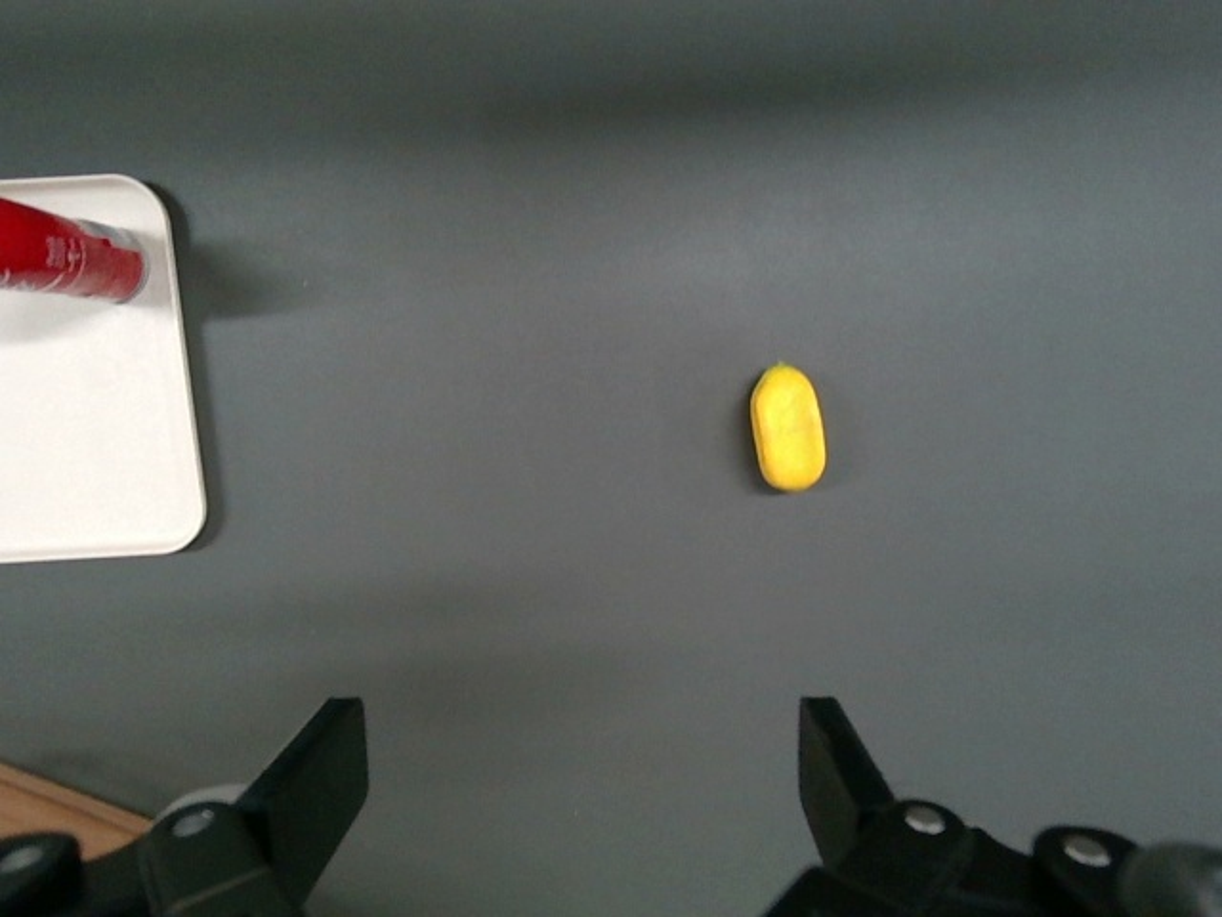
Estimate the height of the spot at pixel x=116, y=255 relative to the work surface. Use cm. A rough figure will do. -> 4 cm
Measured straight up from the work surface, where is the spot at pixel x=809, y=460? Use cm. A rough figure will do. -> 4 cm
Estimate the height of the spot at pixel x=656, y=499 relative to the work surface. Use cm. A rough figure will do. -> 0 cm
